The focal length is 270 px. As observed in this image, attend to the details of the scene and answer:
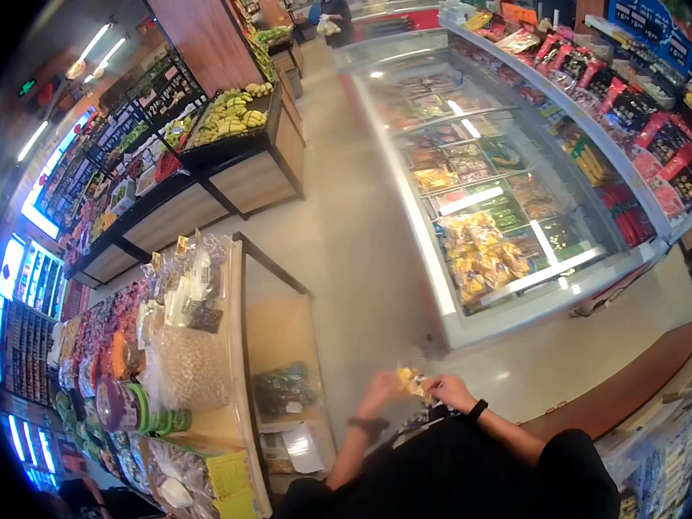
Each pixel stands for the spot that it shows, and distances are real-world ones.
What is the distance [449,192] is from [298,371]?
1264 millimetres

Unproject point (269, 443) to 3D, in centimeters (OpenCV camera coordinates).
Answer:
(-43.0, 96.4, 112.1)

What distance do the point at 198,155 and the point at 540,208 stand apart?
6.864 feet

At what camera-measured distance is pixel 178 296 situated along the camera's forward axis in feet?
2.819

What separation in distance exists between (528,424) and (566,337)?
28.29 inches

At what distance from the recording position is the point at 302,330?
1640 millimetres

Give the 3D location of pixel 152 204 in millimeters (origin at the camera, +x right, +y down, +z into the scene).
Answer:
(-1778, -493, 1916)

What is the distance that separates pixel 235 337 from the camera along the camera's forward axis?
0.878 meters

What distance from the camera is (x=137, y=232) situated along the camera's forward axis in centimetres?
211.5

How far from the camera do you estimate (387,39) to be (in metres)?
1.787

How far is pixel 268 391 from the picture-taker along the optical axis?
134.8 cm

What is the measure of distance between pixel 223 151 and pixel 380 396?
184.1cm

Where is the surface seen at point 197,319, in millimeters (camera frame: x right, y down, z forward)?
(-561, 220, 864)

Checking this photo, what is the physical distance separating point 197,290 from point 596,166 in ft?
5.081

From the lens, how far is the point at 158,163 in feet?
5.808

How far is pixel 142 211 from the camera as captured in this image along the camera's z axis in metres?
1.928

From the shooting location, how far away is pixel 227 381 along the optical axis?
0.774 meters
